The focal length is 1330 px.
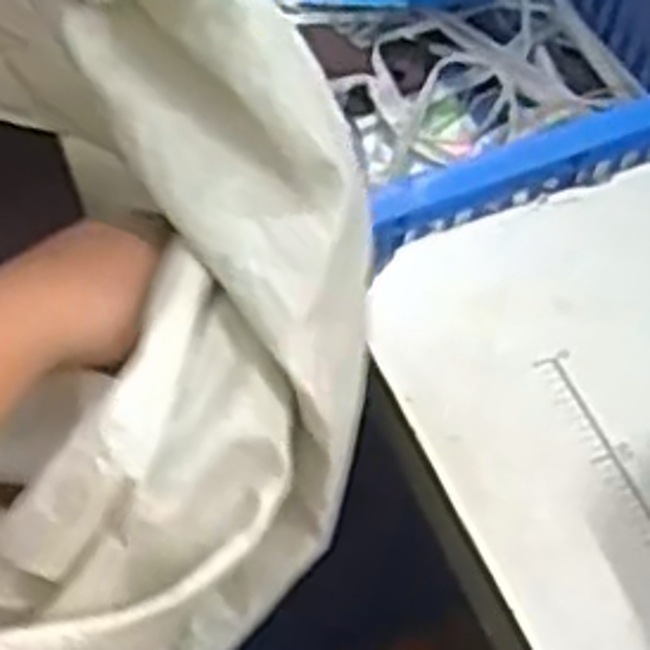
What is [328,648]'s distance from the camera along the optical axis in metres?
1.164

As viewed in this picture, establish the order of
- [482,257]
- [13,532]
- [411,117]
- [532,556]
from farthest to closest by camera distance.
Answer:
[411,117], [482,257], [532,556], [13,532]

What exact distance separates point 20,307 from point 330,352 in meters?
0.121

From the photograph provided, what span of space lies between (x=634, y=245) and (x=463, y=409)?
118mm

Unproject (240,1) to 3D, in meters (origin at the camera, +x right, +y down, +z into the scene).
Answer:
(-0.031, -0.119, 0.492)

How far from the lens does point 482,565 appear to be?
1.730ft

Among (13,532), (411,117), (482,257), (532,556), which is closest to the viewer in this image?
(13,532)

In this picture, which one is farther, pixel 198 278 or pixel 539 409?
pixel 539 409

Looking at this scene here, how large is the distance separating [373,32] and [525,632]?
46.2 centimetres

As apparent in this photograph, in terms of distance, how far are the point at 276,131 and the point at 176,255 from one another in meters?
0.061

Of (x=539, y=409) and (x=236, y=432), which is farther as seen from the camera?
(x=539, y=409)

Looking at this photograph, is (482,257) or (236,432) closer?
(236,432)

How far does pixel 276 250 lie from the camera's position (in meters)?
0.504

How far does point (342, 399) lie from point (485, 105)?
0.370 metres

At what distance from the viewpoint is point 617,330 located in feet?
1.927

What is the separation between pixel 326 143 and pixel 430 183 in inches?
6.59

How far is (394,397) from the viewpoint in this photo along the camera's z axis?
0.566 metres

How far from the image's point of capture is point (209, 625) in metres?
0.527

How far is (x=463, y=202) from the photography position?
0.661 m

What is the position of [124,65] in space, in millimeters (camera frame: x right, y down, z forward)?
(-79, -102, 522)

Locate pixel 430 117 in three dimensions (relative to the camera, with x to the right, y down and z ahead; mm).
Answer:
(64, -127, 831)

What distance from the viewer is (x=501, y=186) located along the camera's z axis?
66.2 cm

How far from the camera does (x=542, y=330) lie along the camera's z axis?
1.921ft
